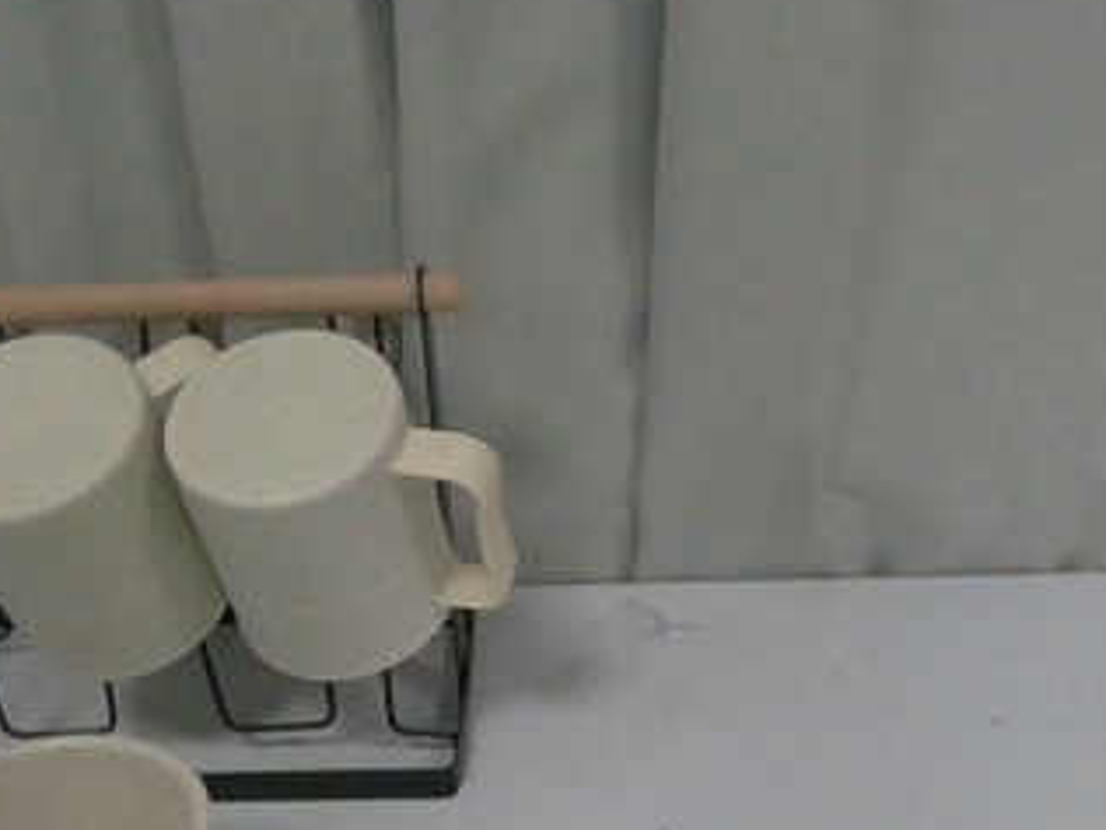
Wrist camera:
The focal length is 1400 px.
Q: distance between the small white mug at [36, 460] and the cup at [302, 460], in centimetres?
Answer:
~8.1 cm
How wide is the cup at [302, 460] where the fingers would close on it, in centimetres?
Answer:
8.9 cm
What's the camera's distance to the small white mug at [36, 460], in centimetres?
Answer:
Somewhere near 41.7 cm.
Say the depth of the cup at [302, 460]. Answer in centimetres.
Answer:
Somewhere near 41.5 cm.
